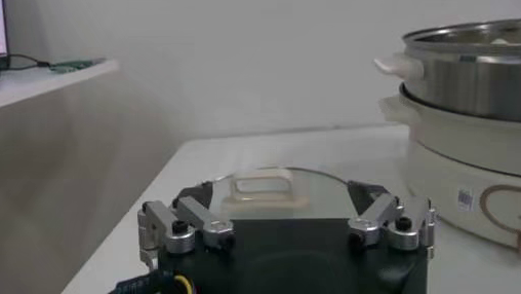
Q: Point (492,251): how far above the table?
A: about 0 mm
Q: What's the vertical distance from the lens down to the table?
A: about 274 mm
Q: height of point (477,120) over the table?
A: about 147 mm
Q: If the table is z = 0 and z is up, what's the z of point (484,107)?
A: about 160 mm
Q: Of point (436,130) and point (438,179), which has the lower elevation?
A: point (438,179)
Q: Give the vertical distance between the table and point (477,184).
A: about 75 mm
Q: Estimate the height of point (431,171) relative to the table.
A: about 66 mm
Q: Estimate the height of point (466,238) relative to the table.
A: about 0 mm
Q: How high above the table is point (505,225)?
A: about 39 mm
